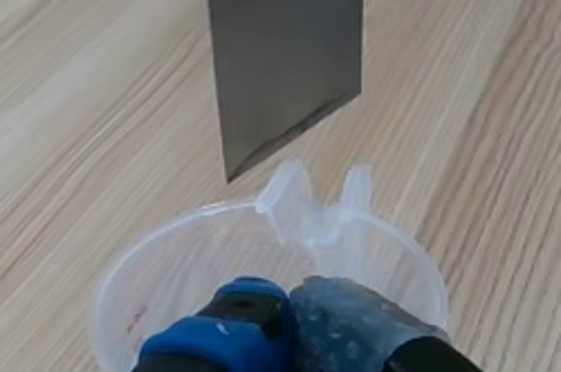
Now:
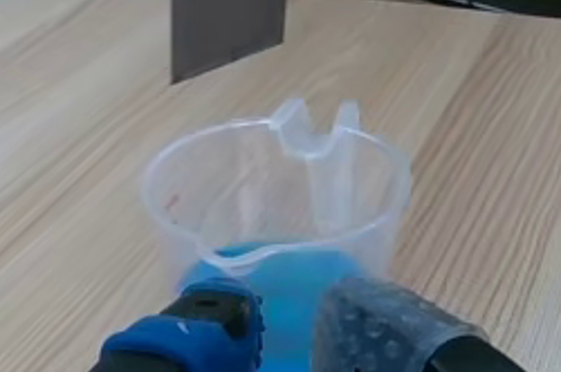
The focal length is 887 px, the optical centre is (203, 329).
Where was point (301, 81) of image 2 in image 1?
hidden
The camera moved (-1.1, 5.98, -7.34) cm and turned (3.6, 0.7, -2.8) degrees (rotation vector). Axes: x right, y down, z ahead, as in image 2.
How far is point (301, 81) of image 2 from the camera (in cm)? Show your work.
Same point in image 1: hidden, so can't triangulate
Estimated depth ≈ 57.6 cm
